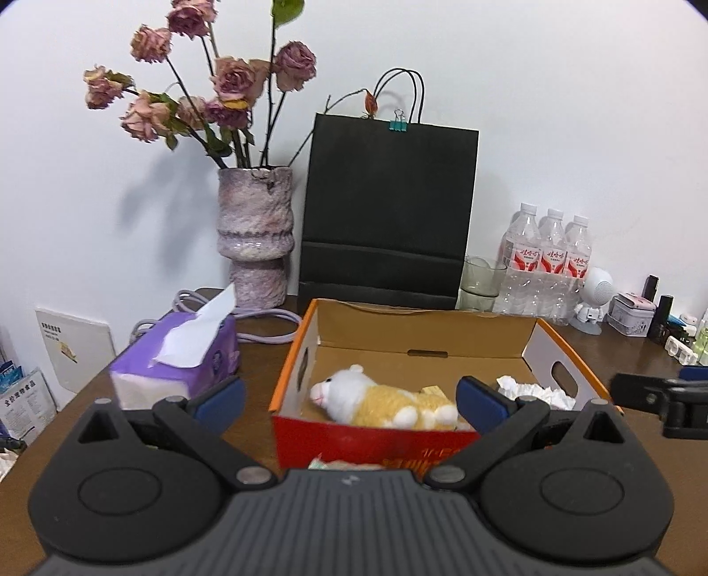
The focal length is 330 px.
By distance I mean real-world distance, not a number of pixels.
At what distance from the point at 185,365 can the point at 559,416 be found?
0.275 m

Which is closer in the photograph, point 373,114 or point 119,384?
point 119,384

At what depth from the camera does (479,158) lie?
542 mm

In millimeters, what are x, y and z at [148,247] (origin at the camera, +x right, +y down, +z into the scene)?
(-465, -114, 649)

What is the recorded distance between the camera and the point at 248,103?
0.367 meters

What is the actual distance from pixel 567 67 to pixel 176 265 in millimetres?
948

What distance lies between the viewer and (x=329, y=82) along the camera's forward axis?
509 millimetres

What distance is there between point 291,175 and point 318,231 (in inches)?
4.47

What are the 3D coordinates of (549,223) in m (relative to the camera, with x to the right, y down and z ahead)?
(0.381, -0.143, 0.545)

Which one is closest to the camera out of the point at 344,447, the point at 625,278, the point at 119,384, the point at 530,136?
the point at 344,447

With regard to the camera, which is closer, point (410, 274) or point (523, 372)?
point (523, 372)

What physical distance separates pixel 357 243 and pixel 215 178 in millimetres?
330

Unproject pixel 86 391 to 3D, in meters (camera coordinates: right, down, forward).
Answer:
(-0.331, 0.117, 0.300)

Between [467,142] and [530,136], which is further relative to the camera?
[530,136]

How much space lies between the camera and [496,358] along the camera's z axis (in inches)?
18.16

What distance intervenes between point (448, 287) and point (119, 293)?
774 millimetres

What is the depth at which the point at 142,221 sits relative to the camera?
2.060ft

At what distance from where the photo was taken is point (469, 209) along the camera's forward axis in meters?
0.462

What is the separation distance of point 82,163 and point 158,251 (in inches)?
13.75

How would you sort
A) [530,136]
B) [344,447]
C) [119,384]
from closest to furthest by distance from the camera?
[344,447]
[119,384]
[530,136]

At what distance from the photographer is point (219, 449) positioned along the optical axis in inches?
2.62

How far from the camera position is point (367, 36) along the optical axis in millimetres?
469

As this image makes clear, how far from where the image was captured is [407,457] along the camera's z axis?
9.47 inches
